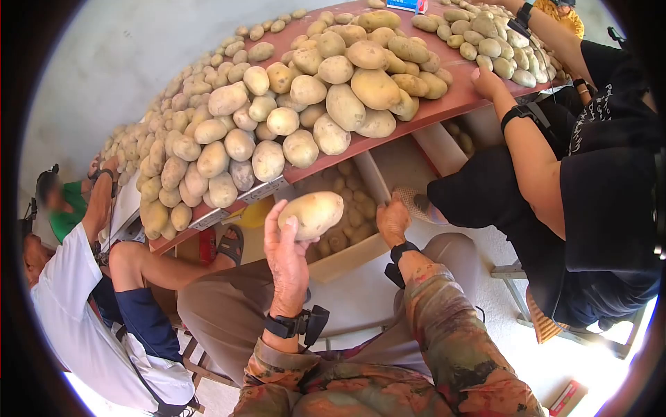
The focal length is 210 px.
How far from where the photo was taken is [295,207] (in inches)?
12.05

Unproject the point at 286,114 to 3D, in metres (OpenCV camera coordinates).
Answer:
(-0.095, -0.147, 0.323)

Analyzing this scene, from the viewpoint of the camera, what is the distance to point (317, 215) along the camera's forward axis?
30.5 cm

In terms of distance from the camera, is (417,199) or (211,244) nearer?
(417,199)

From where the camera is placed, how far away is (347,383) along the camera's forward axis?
0.857ft

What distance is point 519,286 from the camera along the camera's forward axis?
0.609 meters

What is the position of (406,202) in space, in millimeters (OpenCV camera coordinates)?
(220, -4, 733)

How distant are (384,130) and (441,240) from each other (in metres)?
0.235

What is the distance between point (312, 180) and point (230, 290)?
21.12 inches

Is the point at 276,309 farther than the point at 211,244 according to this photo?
No

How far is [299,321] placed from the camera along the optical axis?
29.3cm

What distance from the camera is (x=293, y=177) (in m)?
0.403

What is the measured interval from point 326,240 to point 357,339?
36.9cm

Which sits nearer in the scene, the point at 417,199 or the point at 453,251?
the point at 453,251

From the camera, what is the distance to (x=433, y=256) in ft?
1.223

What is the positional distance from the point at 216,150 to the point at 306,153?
156mm

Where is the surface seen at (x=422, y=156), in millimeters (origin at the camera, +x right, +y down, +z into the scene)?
(318, -191, 810)

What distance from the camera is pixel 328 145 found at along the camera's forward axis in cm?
35.6

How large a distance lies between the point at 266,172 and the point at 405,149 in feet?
2.163

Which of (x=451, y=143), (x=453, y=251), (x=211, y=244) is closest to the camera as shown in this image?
(x=453, y=251)

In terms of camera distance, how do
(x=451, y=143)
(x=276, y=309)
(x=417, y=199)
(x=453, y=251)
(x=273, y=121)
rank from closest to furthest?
(x=276, y=309) < (x=273, y=121) < (x=453, y=251) < (x=451, y=143) < (x=417, y=199)

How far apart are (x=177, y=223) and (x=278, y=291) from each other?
10.75 inches

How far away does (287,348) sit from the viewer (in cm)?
26.8
